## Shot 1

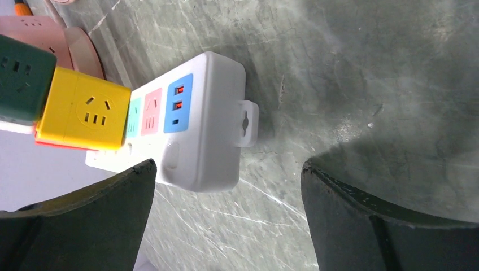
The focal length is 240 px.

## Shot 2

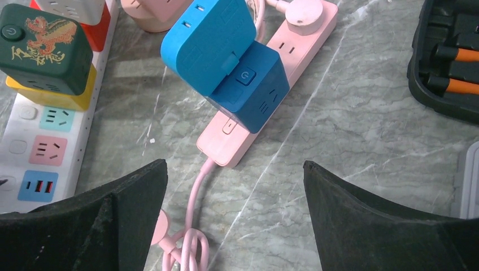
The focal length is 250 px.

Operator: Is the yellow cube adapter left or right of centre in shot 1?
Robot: left
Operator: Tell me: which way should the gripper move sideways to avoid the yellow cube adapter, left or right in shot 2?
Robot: right
